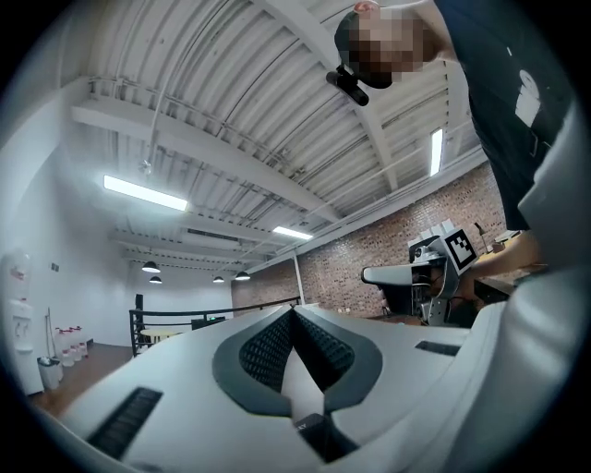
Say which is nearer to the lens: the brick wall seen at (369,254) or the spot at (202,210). The spot at (202,210).
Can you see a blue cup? No.
